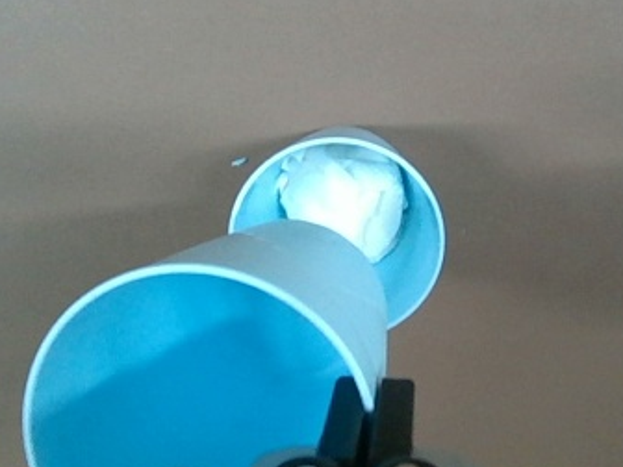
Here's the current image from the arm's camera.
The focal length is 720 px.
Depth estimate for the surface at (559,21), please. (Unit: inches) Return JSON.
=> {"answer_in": 11.9}
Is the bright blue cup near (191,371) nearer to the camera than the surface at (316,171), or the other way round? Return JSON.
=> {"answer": "bright blue cup near (191,371)"}
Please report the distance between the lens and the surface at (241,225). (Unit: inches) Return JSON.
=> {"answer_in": 11.5}
